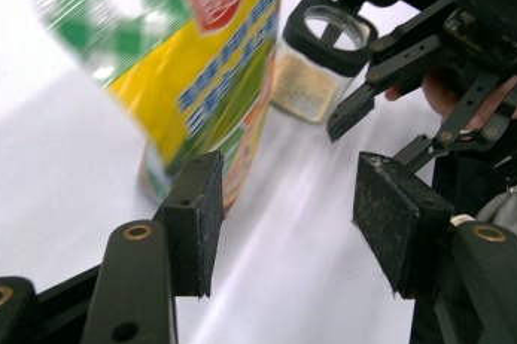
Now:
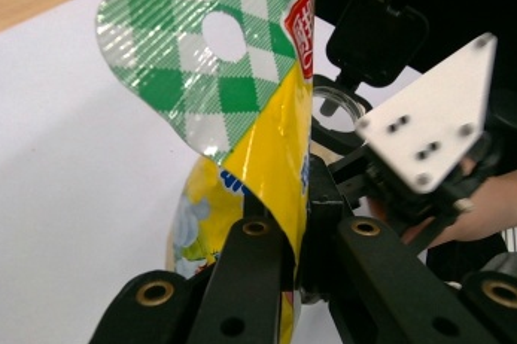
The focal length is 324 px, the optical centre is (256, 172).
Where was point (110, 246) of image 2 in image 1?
[95, 172]
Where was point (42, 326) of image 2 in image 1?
[21, 250]
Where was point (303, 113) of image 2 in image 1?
moved
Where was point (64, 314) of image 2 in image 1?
[45, 238]
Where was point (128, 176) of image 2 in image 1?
[113, 103]
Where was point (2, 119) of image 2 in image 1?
out of view
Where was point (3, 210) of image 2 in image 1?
out of view
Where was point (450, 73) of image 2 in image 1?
out of view
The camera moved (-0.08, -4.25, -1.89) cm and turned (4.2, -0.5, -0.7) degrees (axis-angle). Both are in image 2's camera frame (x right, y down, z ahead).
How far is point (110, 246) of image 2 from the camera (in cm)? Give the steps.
Match in image 1: (95, 172)
Lens distortion: small
Without the rotation = (95, 172) rotated by (-4.2, 0.5, 0.7) degrees = (98, 194)
Disparity in y = 194 − 246 = -52 px
Pixels from centre = 194 − 172 = 22 px
Depth = (focal length × move down − pixels from centre × move ahead) / disparity = (324 × (-4.25) − 22 × (-1.89)) / (-52) = (-1377 − (-41.58)) / (-52) = -1335.42 / (-52) = 25.7 cm
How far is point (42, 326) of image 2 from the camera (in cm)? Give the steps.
Match in image 1: (21, 250)
Lens distortion: small
Without the rotation = (21, 250) rotated by (-4.2, 0.5, 0.7) degrees = (19, 272)
Disparity in y = 272 − 326 = -54 px
Pixels from centre = 272 − 172 = 100 px
Depth = (focal length × move down − pixels from centre × move ahead) / disparity = (324 × (-4.25) − 100 × (-1.89)) / (-54) = (-1377 − (-189)) / (-54) = -1188 / (-54) = 22.0 cm
